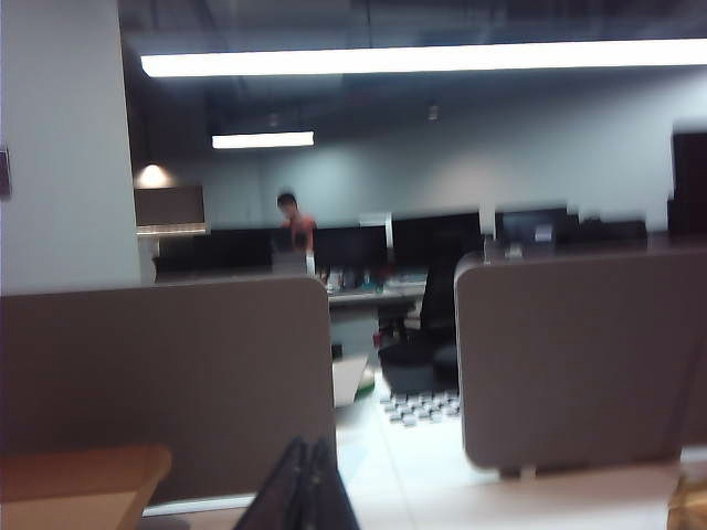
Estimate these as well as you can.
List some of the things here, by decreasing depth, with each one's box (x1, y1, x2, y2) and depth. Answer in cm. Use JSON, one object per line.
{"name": "white linear ceiling light", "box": [212, 131, 314, 149], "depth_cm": 500.8}
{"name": "black computer monitor", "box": [314, 226, 388, 268], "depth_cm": 413.6}
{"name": "black computer monitor", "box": [392, 212, 483, 267], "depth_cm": 396.8}
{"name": "white linear ceiling light", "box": [141, 39, 707, 77], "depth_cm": 336.3}
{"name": "black computer monitor", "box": [194, 229, 273, 271], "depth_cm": 293.5}
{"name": "black office chair", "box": [379, 259, 458, 394], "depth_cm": 155.5}
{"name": "gray desk divider panel", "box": [455, 250, 707, 469], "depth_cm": 79.2}
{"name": "gray desk divider panel", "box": [1, 277, 335, 501], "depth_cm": 73.6}
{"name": "brown cardboard box", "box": [0, 445, 171, 530], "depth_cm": 65.6}

